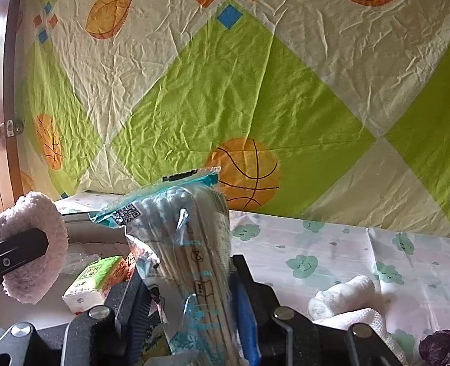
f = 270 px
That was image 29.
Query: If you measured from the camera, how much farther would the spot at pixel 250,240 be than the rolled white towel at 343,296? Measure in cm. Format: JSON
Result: {"answer_cm": 18.7}
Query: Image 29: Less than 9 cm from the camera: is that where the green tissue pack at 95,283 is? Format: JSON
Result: {"answer": false}
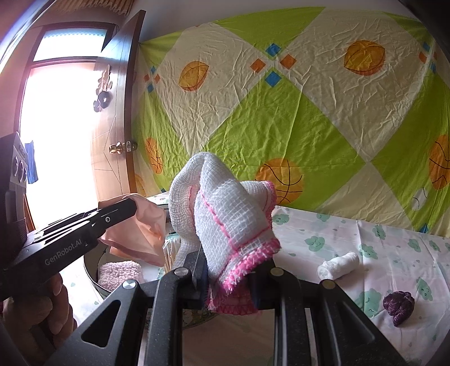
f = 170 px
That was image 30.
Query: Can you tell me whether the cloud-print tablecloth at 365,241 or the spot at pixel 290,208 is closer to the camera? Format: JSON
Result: {"answer": "cloud-print tablecloth at 365,241"}
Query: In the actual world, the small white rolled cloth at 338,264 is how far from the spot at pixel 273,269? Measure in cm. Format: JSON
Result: {"answer_cm": 20.5}
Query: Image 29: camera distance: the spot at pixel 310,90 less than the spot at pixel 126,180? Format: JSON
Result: {"answer": true}
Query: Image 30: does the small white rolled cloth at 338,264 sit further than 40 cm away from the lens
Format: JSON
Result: {"answer": false}
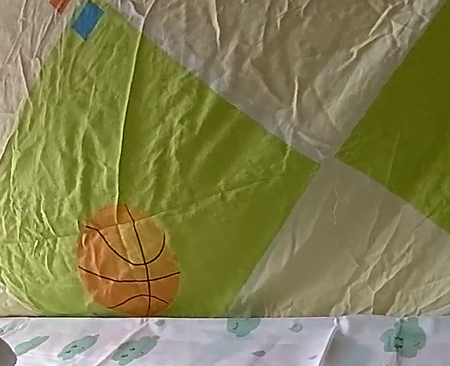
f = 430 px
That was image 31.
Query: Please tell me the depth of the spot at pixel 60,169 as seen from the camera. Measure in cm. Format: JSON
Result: {"answer_cm": 51.1}
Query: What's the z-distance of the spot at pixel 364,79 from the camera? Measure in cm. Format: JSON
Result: {"answer_cm": 37.7}
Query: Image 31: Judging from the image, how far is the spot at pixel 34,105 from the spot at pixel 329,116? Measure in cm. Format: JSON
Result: {"answer_cm": 36.9}
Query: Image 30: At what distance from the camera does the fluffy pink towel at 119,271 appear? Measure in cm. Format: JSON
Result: {"answer_cm": 18.6}
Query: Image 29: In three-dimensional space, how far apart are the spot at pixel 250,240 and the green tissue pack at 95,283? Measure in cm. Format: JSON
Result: {"answer_cm": 25.6}
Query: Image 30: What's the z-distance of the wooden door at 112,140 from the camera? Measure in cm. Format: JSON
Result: {"answer_cm": 80.8}
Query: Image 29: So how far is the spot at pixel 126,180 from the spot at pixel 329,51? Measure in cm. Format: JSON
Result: {"answer_cm": 49.9}
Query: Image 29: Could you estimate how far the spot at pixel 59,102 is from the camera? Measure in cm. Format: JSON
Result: {"answer_cm": 58.5}
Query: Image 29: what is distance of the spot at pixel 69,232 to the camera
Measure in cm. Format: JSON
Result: {"answer_cm": 32.9}
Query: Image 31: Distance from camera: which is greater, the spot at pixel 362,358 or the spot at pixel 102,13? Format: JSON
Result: {"answer": "spot at pixel 102,13"}
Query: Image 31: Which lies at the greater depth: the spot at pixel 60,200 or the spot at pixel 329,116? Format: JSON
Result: {"answer": "spot at pixel 60,200"}
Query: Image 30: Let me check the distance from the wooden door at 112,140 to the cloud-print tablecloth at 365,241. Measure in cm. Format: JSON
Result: {"answer_cm": 118.4}
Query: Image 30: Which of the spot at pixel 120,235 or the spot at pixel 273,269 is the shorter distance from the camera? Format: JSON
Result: {"answer": "spot at pixel 273,269"}
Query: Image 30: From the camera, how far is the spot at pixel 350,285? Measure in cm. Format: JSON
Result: {"answer_cm": 19.0}
